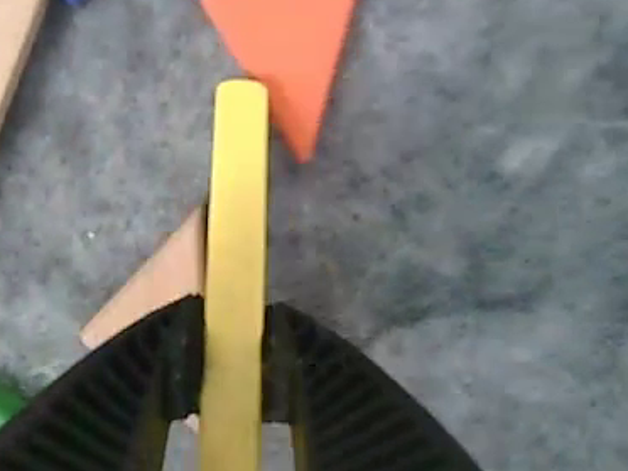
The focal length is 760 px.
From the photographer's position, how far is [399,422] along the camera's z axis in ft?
0.333

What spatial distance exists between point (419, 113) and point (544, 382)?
6.5 centimetres

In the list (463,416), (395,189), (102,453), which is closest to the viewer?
(102,453)

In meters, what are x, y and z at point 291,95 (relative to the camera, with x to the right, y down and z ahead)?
(-0.004, -0.024, 0.132)

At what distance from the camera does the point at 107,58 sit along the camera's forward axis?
13.2 centimetres

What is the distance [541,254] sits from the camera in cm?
15.5

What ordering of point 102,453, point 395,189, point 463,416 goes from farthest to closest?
point 463,416 > point 395,189 > point 102,453

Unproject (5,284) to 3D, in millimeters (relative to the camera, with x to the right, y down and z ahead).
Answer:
(-60, 10, 145)

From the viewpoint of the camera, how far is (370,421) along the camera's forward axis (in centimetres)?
10.2

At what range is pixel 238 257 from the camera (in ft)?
0.413

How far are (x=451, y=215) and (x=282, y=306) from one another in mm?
41

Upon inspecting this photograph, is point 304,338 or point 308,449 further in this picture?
point 304,338

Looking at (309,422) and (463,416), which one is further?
(463,416)

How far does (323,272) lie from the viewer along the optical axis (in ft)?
0.500

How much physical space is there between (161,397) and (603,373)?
100 millimetres

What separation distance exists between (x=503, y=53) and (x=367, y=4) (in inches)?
1.04

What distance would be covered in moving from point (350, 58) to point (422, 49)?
0.013 m

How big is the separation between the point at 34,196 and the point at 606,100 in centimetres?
10.7

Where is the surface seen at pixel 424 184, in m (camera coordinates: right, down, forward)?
(0.021, -0.010, 0.147)

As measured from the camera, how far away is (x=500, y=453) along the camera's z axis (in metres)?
0.173

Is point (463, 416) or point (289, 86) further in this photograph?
point (463, 416)

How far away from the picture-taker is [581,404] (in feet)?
0.558

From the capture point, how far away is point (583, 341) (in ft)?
0.539
